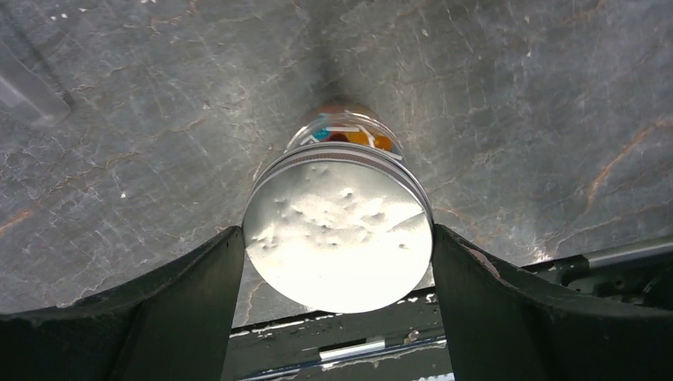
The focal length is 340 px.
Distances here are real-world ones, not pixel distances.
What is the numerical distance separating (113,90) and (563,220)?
387 millimetres

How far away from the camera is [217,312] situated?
114 mm

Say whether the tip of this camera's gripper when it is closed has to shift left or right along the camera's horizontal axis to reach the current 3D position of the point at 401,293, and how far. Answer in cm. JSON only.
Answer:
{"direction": "right", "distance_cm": 2.9}

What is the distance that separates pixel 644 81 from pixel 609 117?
33 millimetres

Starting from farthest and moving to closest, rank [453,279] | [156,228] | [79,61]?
[156,228] → [79,61] → [453,279]

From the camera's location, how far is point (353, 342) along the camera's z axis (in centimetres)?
35.8

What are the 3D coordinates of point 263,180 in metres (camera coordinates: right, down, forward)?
(-0.031, -0.004, 0.136)

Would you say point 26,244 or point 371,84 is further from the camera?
point 26,244

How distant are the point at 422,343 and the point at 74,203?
34.9 centimetres

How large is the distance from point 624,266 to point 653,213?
56 mm

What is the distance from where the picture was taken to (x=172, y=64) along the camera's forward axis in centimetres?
24.3

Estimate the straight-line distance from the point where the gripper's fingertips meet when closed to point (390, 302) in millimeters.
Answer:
40

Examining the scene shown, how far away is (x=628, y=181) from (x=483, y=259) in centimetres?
28.5

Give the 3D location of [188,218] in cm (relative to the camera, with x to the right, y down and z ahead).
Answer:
(-13.1, 2.3, 29.3)

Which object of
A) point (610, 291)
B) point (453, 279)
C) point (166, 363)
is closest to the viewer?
point (166, 363)

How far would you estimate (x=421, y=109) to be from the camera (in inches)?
10.37

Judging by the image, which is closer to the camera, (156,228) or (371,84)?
(371,84)

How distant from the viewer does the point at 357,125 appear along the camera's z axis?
21.6cm

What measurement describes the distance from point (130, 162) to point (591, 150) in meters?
0.377

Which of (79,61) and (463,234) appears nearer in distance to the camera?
(79,61)

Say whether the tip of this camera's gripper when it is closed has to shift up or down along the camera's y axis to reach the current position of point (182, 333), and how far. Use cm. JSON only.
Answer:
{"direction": "down", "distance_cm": 1.9}

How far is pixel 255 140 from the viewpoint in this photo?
0.879ft

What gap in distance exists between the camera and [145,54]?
0.786 ft

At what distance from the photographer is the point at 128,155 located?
268mm

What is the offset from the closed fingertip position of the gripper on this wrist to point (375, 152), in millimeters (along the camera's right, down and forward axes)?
(16, -34, -11)

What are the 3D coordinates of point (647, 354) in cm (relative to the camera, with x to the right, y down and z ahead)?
(4.3, 2.3, 4.8)

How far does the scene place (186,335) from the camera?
9.1cm
